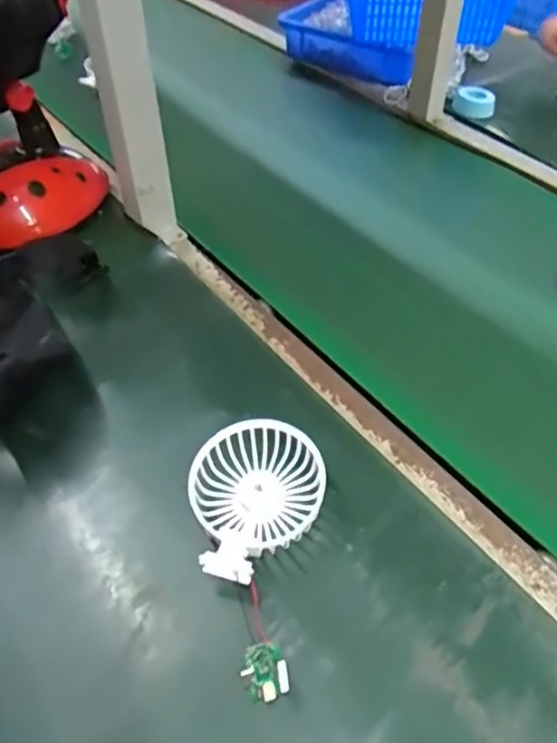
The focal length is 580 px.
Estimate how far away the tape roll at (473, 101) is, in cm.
84.2
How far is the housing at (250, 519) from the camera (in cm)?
37.4
